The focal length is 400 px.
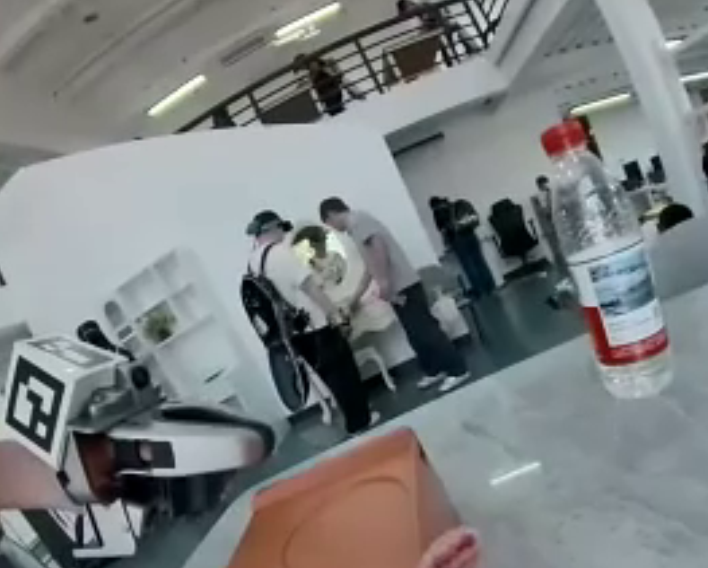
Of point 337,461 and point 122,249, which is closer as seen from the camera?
point 337,461

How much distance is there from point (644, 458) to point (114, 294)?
4057 millimetres

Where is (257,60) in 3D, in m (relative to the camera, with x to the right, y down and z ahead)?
(-1.147, -2.605, 4.817)

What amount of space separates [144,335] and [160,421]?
3.699 meters

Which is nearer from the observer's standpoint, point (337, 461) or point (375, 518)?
point (375, 518)

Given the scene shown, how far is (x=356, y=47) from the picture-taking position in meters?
4.867

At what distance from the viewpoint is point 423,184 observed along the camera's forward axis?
4.925 metres

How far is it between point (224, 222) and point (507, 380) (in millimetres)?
3422

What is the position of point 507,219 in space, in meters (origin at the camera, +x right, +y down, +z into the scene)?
(1.781, -0.835, 4.790)

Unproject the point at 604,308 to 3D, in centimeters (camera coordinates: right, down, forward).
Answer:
(19.0, 0.9, 28.1)

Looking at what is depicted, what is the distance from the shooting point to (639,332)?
0.268 metres

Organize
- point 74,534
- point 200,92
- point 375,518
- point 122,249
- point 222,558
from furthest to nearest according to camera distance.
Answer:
point 200,92
point 122,249
point 222,558
point 74,534
point 375,518

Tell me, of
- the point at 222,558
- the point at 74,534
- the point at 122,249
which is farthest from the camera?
the point at 122,249

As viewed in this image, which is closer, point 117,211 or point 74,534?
point 74,534

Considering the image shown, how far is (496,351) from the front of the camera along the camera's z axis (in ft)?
9.667

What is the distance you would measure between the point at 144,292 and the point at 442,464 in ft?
12.256

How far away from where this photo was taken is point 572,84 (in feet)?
14.955

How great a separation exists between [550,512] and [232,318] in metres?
3.530

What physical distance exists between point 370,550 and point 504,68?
17.005ft

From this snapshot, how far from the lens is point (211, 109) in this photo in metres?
4.806

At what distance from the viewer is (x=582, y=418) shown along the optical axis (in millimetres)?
295

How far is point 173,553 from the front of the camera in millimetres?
2210

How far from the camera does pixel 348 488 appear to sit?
23.6 cm
